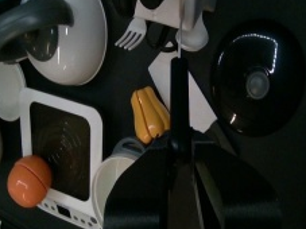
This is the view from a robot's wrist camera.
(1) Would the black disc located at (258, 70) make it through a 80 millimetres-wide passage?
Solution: no
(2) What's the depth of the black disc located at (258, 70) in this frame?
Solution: around 245 millimetres
